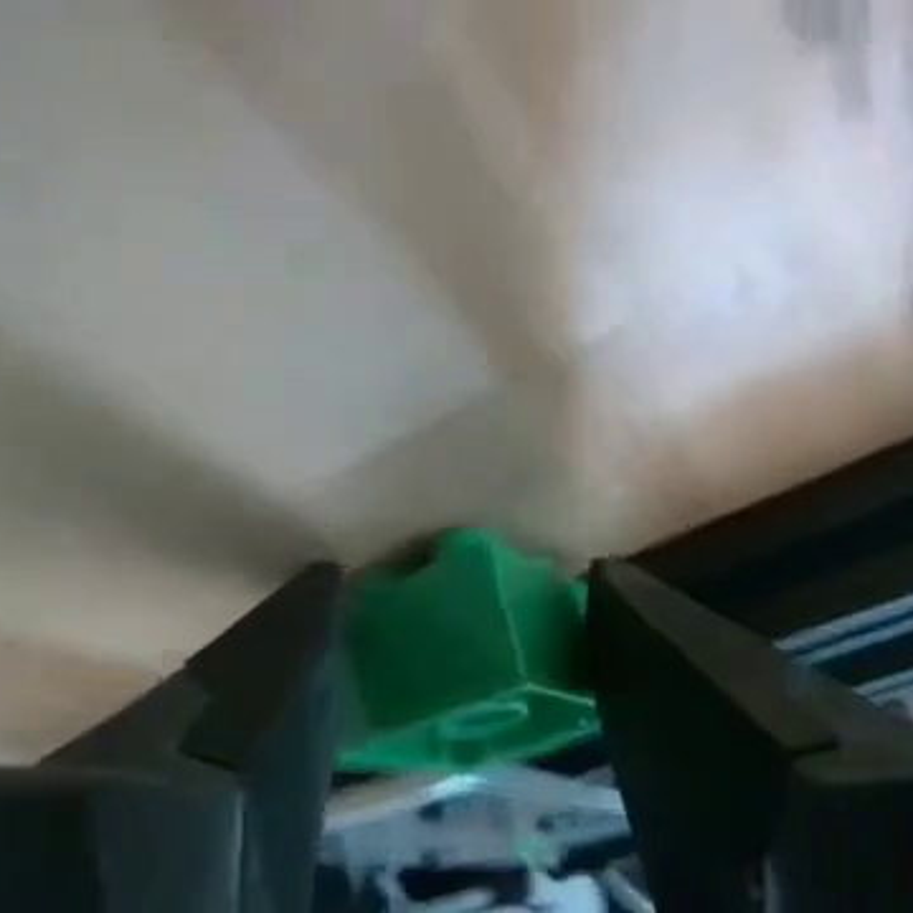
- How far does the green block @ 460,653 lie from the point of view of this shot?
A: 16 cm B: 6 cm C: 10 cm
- C
